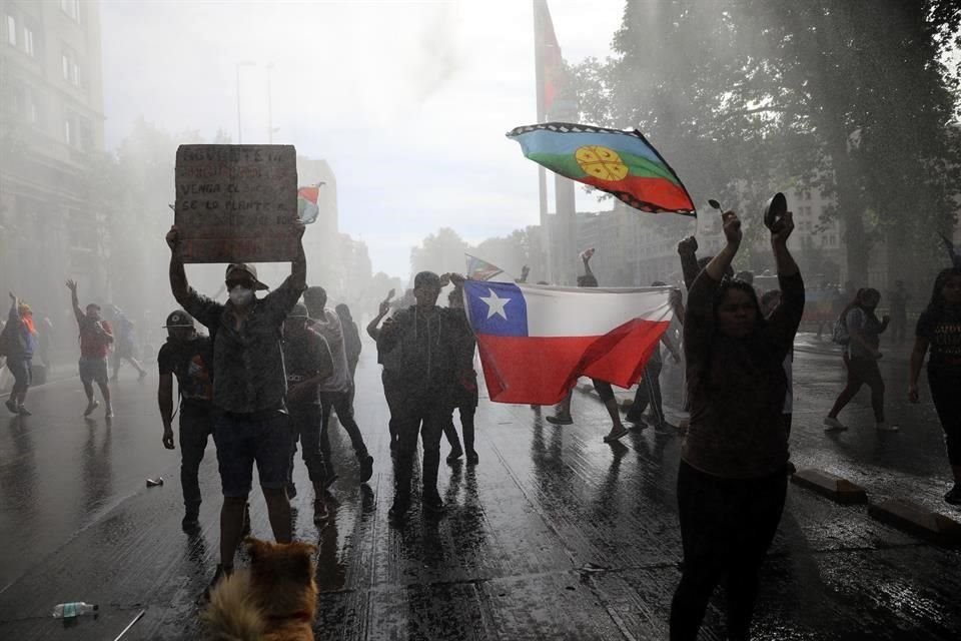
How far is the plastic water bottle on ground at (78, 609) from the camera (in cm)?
400.8
